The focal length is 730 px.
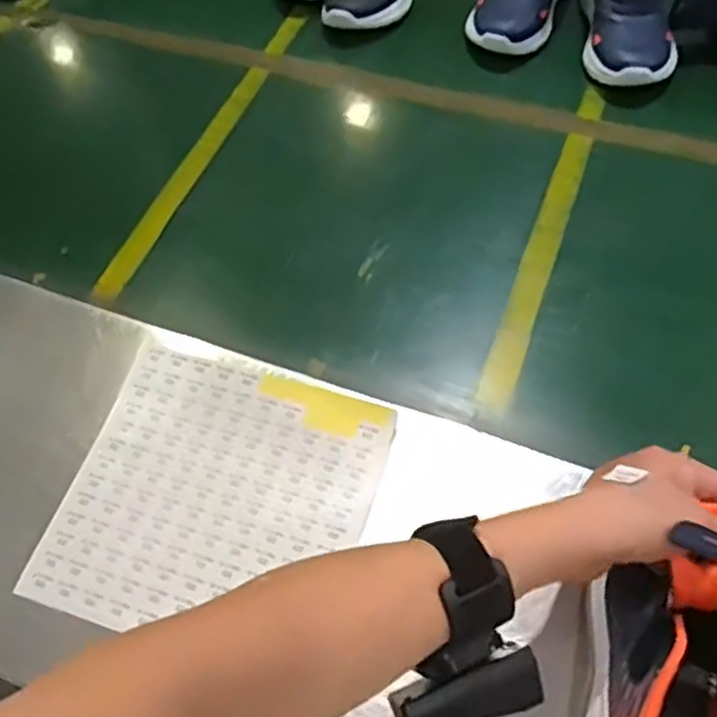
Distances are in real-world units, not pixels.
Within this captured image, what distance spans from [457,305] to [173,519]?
0.293 meters

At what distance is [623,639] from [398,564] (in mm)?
161

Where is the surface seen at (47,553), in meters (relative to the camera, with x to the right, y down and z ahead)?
(-0.210, 0.132, 0.487)

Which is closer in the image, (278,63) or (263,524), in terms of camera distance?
(263,524)

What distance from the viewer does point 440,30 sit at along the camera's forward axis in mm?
862

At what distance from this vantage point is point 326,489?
19.75 inches

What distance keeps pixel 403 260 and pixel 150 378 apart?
245mm

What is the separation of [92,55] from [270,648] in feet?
2.673

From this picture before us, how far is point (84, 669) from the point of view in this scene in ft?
0.822

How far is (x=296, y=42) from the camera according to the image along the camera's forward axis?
80.2 cm

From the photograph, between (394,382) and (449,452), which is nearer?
(449,452)

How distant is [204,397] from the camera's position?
1.766 feet

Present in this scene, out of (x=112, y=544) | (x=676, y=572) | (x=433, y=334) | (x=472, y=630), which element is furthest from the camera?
(x=433, y=334)

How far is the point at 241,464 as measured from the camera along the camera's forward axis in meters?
0.515

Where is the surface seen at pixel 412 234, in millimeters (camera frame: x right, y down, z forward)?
(49, -113, 669)

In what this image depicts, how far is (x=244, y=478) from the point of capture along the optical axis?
1.672 feet

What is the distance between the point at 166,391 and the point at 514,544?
0.304m

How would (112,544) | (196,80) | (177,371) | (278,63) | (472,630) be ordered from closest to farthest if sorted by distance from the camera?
(472,630)
(112,544)
(177,371)
(278,63)
(196,80)

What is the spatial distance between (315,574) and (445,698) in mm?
97

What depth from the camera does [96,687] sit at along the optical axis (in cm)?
24.3

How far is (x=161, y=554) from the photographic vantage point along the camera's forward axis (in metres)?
0.484

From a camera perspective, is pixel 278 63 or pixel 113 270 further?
pixel 278 63

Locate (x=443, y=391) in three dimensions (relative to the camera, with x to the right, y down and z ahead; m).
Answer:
(0.068, 0.026, 0.582)
